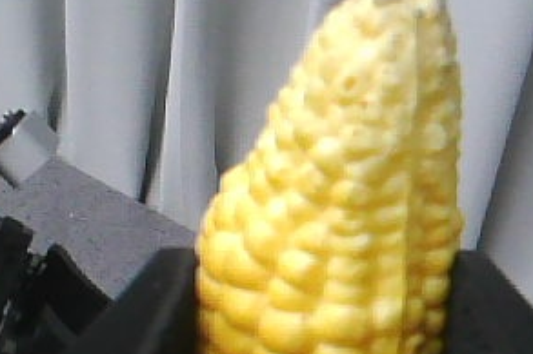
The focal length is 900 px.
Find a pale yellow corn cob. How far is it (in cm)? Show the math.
Pixel: (330, 236)
Opposite edges: (200, 261), (446, 274)
Size in pixels = √((446 - 200)² + (274 - 261)²) = 246 px
Real size ≈ 2.9 cm
Distance from the camera = focal length · real size / size in pixels = 900 · 2.9 / 246 = 10.6 cm
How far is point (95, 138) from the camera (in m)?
0.90
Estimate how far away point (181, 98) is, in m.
0.79
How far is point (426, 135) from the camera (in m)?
0.10
